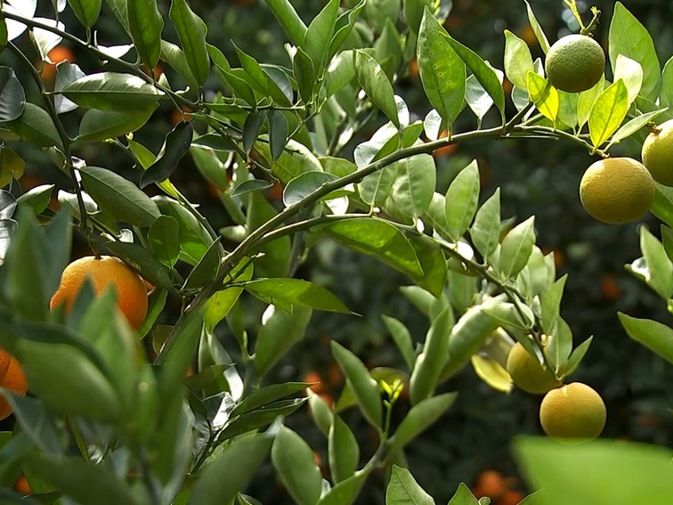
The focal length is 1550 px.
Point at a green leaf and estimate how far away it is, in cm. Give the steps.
Pixel: (441, 69)
Edges: (425, 7), (452, 123)
Size in pixels = sqrt((452 - 425)^2 + (123 - 7)^2) = 119 px
Actual size: about 9.2 cm
Depth = focal length * actual size / size in pixels = 1550 * 9.2 / 119 = 119.8 cm
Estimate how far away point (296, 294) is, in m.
1.227
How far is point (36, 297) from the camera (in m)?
0.801
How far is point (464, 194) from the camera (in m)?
1.396
